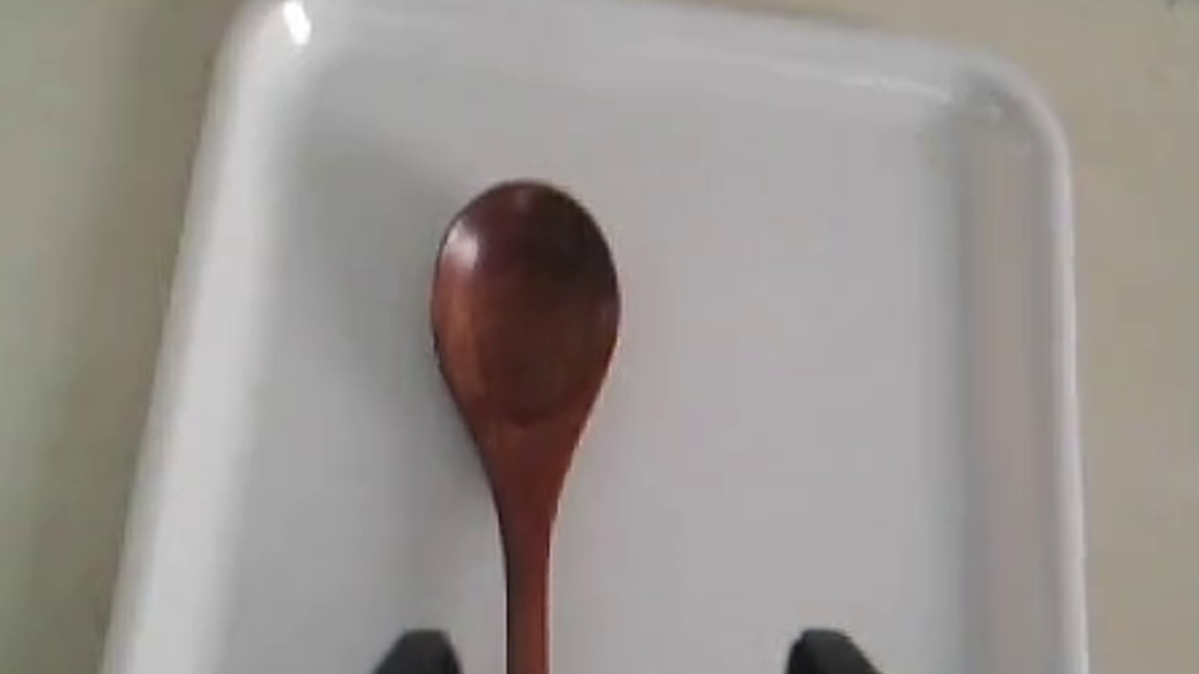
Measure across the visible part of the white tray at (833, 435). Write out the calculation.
Physical size: about 19.5 cm
Edges: (141, 476), (1082, 616)
Size in pixels = sqrt((1082 - 141)^2 + (616 - 476)^2) = 951 px
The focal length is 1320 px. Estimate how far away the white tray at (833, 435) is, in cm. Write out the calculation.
Depth = focal length * physical size / size in pixels = 1320 * 19.5 / 951 = 27.1 cm
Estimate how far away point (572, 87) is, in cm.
31.0
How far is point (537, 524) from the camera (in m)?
0.272
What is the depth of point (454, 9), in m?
0.305
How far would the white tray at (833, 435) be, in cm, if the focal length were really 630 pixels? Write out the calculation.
Depth = focal length * physical size / size in pixels = 630 * 19.5 / 951 = 12.9 cm
